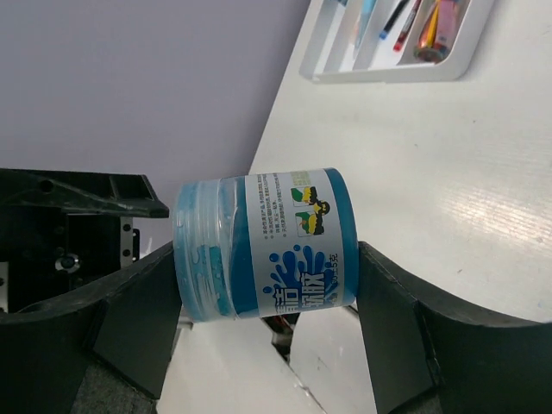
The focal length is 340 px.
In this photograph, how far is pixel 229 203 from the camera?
12.9 cm

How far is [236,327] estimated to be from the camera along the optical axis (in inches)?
27.83

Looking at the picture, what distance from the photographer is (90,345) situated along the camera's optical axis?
0.073m

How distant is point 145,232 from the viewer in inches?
30.30

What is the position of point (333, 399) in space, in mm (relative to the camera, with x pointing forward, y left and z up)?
(472, -70, -275)

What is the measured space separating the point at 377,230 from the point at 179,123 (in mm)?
500

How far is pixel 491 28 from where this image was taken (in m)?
0.411

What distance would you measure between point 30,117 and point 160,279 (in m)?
0.675

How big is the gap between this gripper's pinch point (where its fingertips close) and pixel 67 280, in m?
0.182

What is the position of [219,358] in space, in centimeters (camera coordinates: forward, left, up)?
(73.4, 13.9, -33.5)

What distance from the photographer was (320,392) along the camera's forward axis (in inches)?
19.48

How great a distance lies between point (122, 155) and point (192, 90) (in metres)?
0.207

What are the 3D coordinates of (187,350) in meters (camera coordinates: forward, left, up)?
(0.865, 0.247, -0.375)

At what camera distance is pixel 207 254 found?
0.405 feet

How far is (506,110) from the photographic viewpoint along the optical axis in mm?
374

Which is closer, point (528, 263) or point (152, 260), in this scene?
point (152, 260)

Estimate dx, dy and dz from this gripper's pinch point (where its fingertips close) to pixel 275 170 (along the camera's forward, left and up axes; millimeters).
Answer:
(582, 11, 93)

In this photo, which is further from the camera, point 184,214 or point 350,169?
point 350,169

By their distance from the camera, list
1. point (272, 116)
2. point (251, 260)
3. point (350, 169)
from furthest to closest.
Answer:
point (272, 116), point (350, 169), point (251, 260)

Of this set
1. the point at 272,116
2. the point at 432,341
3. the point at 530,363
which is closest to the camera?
the point at 530,363

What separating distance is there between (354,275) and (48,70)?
0.708 meters

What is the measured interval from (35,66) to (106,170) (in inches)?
8.46

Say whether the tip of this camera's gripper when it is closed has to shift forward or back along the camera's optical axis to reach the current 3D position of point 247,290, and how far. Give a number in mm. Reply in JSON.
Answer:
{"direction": "back", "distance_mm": 24}

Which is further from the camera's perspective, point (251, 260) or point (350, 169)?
point (350, 169)

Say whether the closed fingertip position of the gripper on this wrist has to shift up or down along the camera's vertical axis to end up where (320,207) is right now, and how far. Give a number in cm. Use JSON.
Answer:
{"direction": "up", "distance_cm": 1.8}

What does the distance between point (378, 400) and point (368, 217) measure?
0.403 meters

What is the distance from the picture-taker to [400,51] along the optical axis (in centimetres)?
51.3
